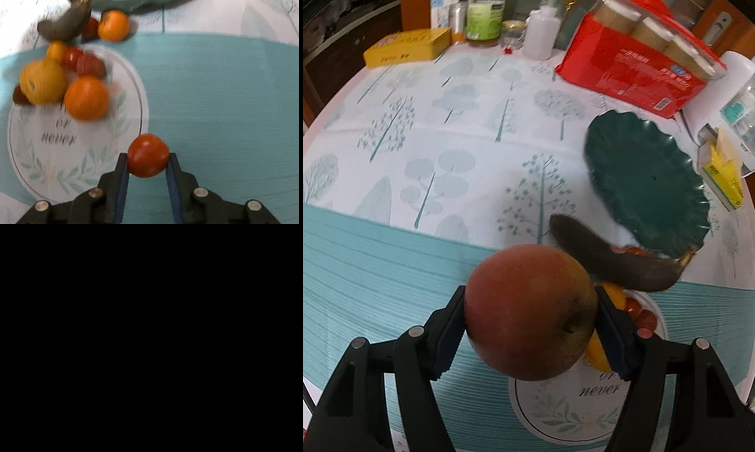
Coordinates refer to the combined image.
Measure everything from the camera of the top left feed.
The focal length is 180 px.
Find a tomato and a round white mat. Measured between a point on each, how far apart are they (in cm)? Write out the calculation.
Tomato: at (148, 155), depth ≈ 11.0 cm
Round white mat: at (76, 145), depth ≈ 18.5 cm
Offset in the image plane ≈ 8.0 cm
Depth offset = 18.5 − 11.0 = 7.5 cm
Total distance = √(offset in the image plane² + depth offset²) = √(8.0² + 7.5²) = 11.0 cm
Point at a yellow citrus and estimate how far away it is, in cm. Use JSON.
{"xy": [42, 80], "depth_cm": 16.5}
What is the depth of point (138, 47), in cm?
20.9
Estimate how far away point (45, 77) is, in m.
0.17
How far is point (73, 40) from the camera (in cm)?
22.9
